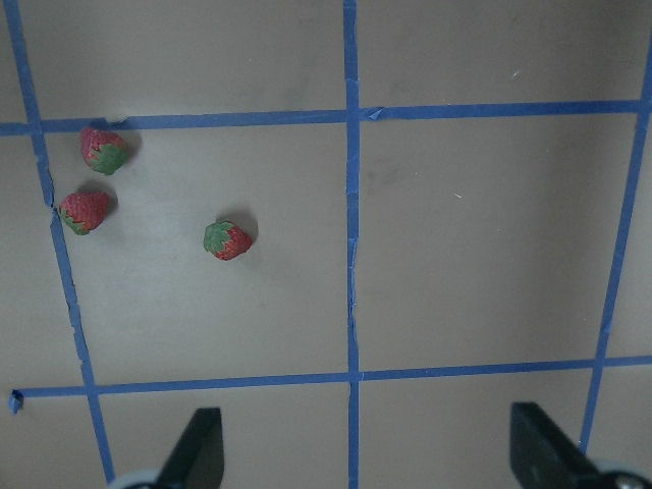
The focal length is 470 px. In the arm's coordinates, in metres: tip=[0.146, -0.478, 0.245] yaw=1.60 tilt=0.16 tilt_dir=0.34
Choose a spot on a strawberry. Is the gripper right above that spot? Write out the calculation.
Strawberry: at (227, 241)
Going straight down, the gripper lands at: (329, 240)
Gap right in the image ≈ -0.079 m
Gap up in the image ≈ 0.010 m
Image right, in the arm's axes = (cos(yaw), sin(yaw)) = (cos(1.60), sin(1.60)) = (-0.029, 1.000)
Image up, in the arm's axes = (-sin(yaw), cos(yaw)) = (-1.000, -0.029)
Move = gap right × image right + gap up × image up = -0.079 × (-0.029, 1.000) + 0.010 × (-1.000, -0.029) = (-0.008, -0.079) m
Target = tip + move = (0.146, -0.478) + (-0.008, -0.079) = (0.138, -0.557) m
Length of the move = √((-0.008)² + (-0.079)²) = 0.079 m
Lined up (within 0.02 m)? 0.079 ≥ 0.02, so no
